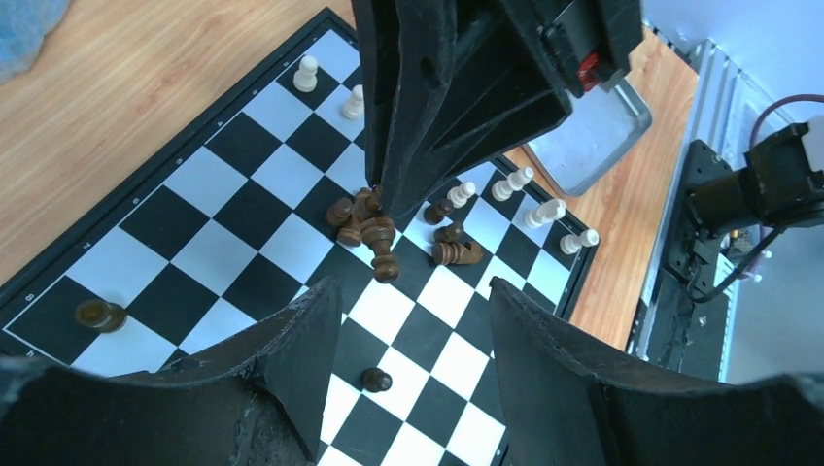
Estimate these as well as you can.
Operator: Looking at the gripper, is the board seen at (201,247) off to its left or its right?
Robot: left
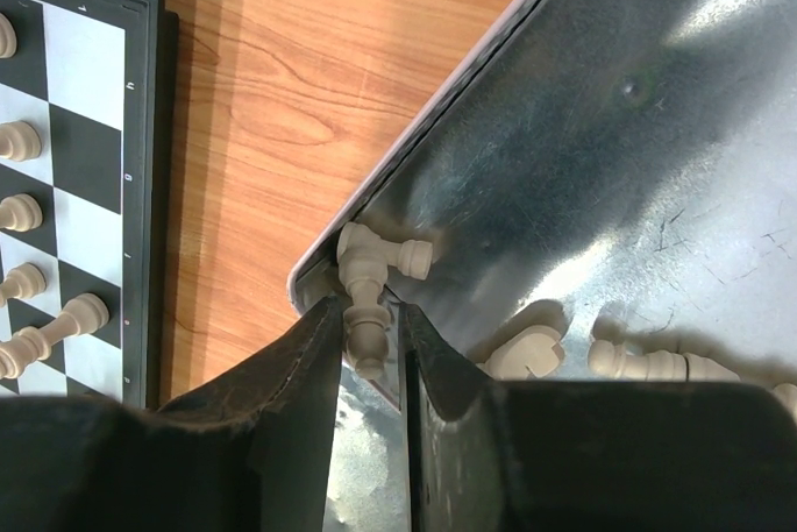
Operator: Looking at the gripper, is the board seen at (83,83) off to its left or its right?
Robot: left
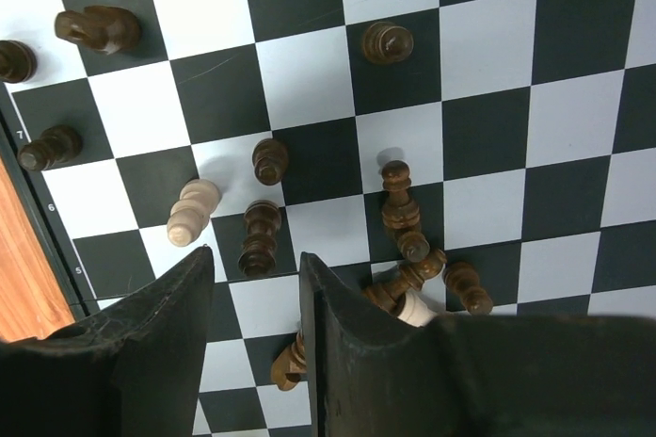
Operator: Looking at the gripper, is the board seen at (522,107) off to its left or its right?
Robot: right
